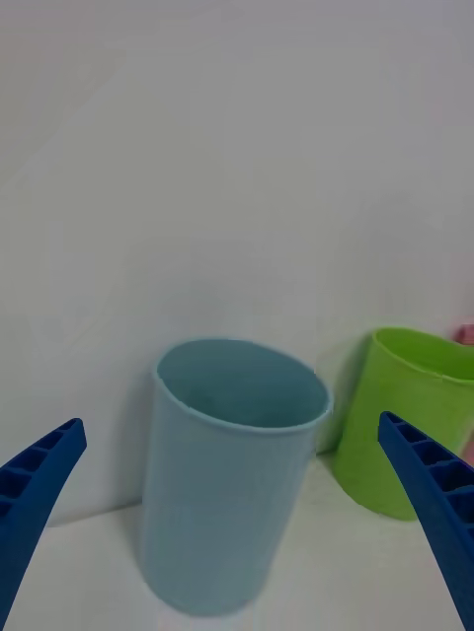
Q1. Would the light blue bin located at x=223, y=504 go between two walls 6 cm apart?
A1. no

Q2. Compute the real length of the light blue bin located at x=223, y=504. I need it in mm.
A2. 269

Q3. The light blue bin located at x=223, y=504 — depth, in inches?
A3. 12.5

